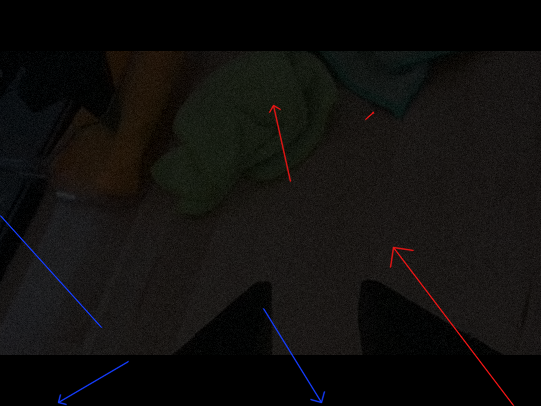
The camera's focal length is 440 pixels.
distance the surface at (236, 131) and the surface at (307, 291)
14.8cm
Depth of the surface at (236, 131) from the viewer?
37.8cm
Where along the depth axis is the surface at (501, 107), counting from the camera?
33.8cm
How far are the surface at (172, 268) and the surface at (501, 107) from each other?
29.6cm
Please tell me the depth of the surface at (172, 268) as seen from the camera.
38.7cm
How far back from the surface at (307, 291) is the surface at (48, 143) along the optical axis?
20.0cm
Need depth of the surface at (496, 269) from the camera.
28.4cm
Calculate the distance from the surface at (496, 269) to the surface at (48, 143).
49.1cm
